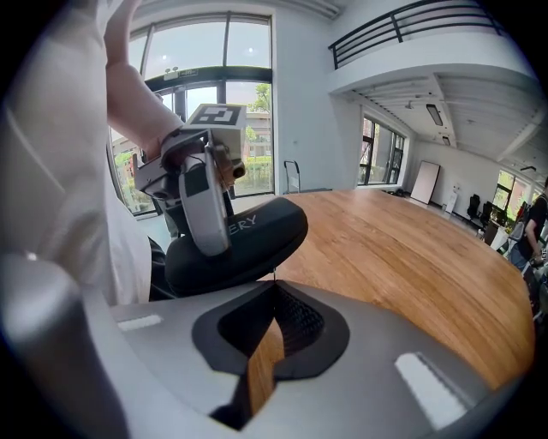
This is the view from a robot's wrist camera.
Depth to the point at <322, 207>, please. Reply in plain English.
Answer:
The camera sees the point at <322, 207> at a depth of 45.5 centimetres.
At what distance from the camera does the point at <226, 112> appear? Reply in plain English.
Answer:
Seen from the camera, the point at <226, 112> lies at a depth of 13.1 centimetres.
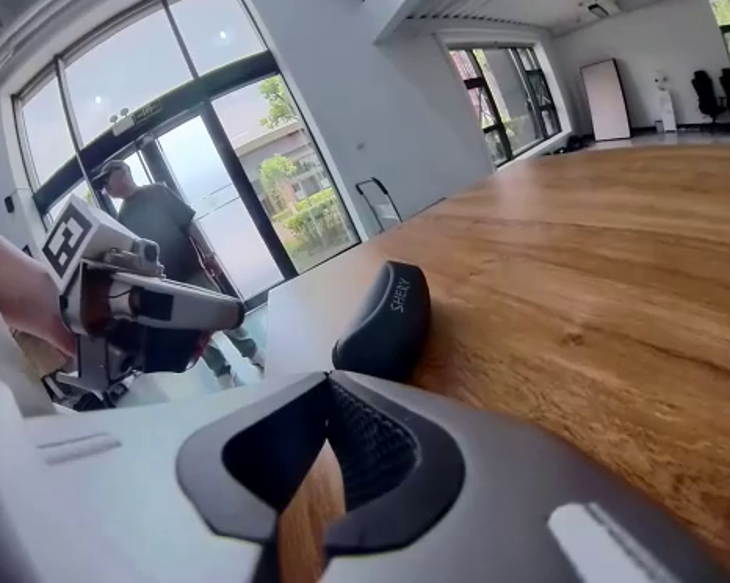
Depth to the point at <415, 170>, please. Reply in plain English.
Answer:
The camera sees the point at <415, 170> at a depth of 250.1 centimetres.
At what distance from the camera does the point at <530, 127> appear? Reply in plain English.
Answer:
Seen from the camera, the point at <530, 127> lies at a depth of 334.5 centimetres.
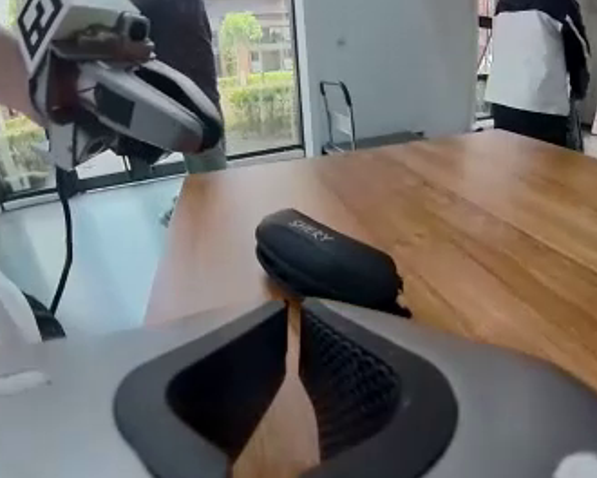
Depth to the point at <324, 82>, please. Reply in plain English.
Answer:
The camera sees the point at <324, 82> at a depth of 214.5 centimetres.
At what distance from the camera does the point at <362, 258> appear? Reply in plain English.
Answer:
Seen from the camera, the point at <362, 258> lies at a depth of 23.9 centimetres.
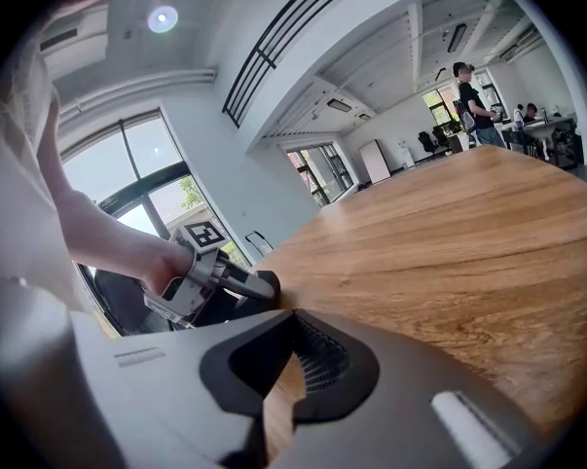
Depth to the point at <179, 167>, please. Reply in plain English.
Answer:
The camera sees the point at <179, 167> at a depth of 224.0 centimetres.
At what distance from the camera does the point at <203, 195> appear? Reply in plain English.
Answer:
Seen from the camera, the point at <203, 195> lies at a depth of 242.9 centimetres.
